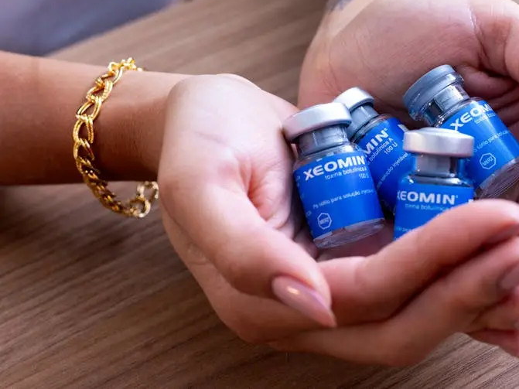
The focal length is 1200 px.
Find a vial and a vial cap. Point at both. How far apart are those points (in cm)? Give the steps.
Vial: at (332, 177), depth ≈ 33.4 cm
Vial cap: at (439, 142), depth ≈ 32.8 cm
Difference in the image plane ≈ 3.1 cm
Depth difference = 33.4 - 32.8 = 0.6 cm
Total distance = √(difference in the image plane² + depth difference²) = √(3.1² + 0.6²) = 3.2 cm
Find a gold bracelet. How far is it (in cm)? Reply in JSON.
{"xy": [87, 142], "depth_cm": 37.9}
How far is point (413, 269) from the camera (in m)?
0.29
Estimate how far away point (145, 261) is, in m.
0.37
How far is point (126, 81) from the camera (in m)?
0.39
